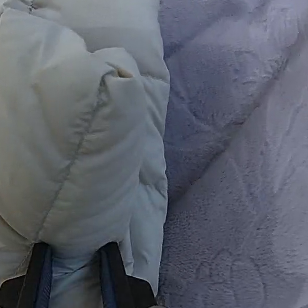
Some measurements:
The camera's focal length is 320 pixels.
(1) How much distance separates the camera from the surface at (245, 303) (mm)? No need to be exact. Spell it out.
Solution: one hundred twenty-three millimetres
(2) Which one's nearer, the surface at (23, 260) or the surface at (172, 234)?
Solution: the surface at (23, 260)
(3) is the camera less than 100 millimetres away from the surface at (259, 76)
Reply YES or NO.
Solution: NO
